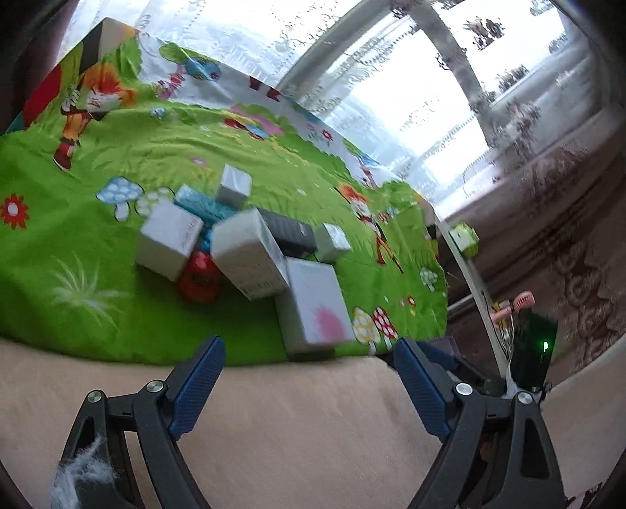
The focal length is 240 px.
What is the distance between the camera and the pink blot located at (x=330, y=325), in cm?
Approximately 22.3 cm.
Quick check: how far is the beige cushion located at (x=274, y=423) from the white barcode box located at (x=249, y=255), in cm?
Approximately 11.6 cm.
How far off is the white shelf located at (x=466, y=270) from the pink blot located at (x=330, y=325), in cm?
Approximately 67.9 cm.
Which is farther out, the beige cushion located at (x=274, y=423) or the white shelf located at (x=466, y=270)?
The white shelf.
Quick one: the black box located at (x=290, y=233) or the small silver box located at (x=331, y=243), which is farther out from the camera?
The small silver box.
How far away does the white barcode box located at (x=249, y=255) sit from the point where this was shot, in cm?
Approximately 17.2 cm.
The green pack located at (x=464, y=239) vs point (x=194, y=432): is the first one nearer the camera?
No.
